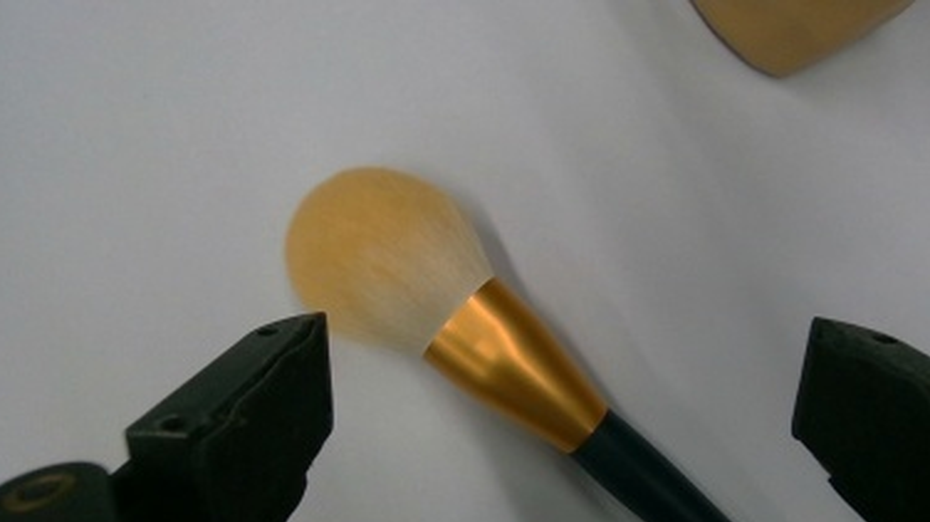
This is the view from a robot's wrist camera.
Q: Left or right: which way does the small tan bag-shaped holder at pixel (785, 33) travel to reach the gold ferrule at pixel (495, 352) in this shot?
A: left
Q: Taking the small tan bag-shaped holder at pixel (785, 33) as the fixed target, in which direction, right or left, must the makeup brush at pixel (387, 261) travel within the frame?
A: right
Q: Is the small tan bag-shaped holder at pixel (785, 33) down or up from the gold ferrule at pixel (495, 352) as it appears in the image?
A: up
Q: Vertically in the image, from the gold ferrule at pixel (495, 352) to the makeup brush at pixel (387, 261): up or down?
A: up
Q: Would a finger opening of 10mm be wide enough for the gold ferrule at pixel (495, 352)? Answer yes or no.
A: No.
